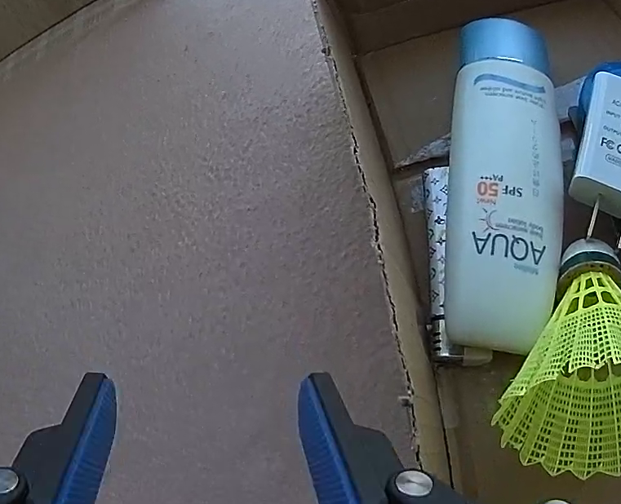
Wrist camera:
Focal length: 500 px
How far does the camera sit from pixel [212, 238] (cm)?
25.2 cm
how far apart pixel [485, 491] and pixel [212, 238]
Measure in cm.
17.4 cm
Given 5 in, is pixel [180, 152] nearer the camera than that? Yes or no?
No
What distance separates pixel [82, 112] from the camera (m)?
0.337 m
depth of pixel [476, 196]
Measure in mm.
172 mm
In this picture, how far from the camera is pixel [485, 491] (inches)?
6.4 in
